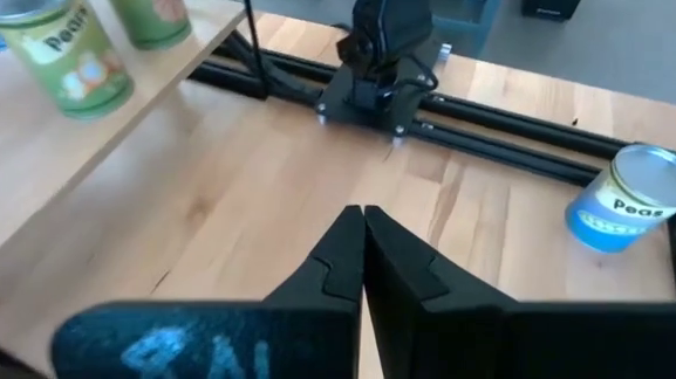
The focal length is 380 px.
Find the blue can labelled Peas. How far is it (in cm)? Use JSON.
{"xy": [629, 197], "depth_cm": 33.2}
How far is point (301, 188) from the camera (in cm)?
45.5
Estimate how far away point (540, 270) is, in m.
0.385
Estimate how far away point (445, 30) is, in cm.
173.1
